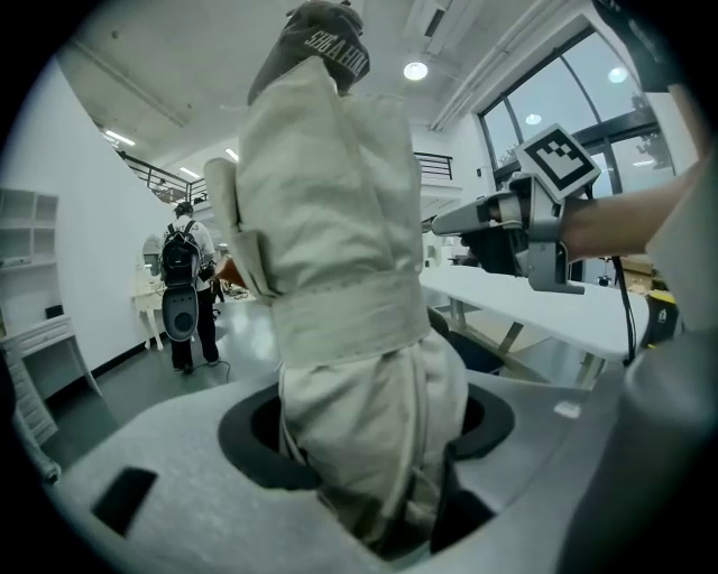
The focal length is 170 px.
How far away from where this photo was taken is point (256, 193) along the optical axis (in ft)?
0.22

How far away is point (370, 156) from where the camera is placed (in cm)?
7.4

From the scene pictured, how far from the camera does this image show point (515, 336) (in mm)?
488

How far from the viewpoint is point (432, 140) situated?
3.71 metres

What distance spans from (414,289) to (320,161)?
75 millimetres

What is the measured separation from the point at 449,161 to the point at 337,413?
5.75 metres

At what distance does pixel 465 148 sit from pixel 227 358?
619.5 cm

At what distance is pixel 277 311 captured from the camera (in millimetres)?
79

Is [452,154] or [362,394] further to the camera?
[452,154]

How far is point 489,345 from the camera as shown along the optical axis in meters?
0.62

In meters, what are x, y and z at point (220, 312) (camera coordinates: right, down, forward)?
(-2.948, 0.574, 2.891)

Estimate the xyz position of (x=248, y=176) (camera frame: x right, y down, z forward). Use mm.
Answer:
(-56, -53, 65)

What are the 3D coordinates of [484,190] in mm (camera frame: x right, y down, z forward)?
(2866, -2243, 3199)

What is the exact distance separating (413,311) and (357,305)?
29 millimetres

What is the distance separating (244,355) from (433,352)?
1.99m

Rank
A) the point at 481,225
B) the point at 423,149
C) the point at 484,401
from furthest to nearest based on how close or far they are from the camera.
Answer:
1. the point at 423,149
2. the point at 481,225
3. the point at 484,401

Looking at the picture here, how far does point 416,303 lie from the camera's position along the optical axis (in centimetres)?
8.4

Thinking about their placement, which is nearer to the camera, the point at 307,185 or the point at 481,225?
the point at 307,185

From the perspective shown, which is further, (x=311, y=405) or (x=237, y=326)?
(x=237, y=326)

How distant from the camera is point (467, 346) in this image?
2.230 feet

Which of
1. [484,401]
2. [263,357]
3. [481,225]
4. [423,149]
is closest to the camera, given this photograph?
[484,401]

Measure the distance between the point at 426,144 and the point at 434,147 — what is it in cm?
25.4

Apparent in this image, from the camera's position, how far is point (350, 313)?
0.233 feet
